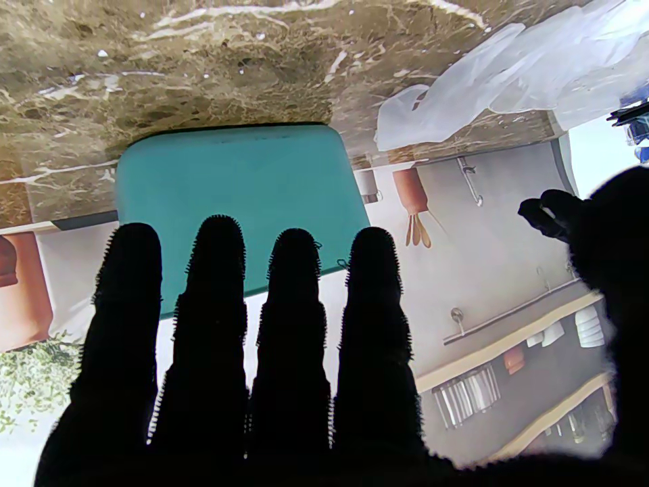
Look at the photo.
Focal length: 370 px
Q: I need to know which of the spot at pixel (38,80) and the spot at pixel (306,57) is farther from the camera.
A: The spot at pixel (306,57).
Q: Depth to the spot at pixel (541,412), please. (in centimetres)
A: About 92.2 cm.
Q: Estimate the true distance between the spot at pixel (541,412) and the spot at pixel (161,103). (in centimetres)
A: About 104.0 cm.
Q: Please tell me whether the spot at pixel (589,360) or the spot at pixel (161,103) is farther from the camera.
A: The spot at pixel (589,360).
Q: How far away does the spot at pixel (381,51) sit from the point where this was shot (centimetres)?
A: About 27.3 cm.
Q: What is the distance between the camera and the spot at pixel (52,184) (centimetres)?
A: About 34.6 cm.
